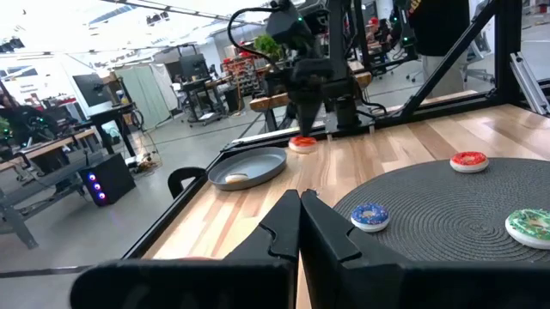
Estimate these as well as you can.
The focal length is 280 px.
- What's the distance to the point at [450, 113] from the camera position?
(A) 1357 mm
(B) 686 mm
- B
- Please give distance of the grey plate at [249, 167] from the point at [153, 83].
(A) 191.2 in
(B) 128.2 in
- A
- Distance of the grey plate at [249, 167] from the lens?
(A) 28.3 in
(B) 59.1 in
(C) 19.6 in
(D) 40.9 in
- A
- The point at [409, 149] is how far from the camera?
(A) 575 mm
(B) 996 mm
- A
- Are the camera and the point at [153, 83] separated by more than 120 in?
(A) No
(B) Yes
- B
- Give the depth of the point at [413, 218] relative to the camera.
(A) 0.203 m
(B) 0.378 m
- B
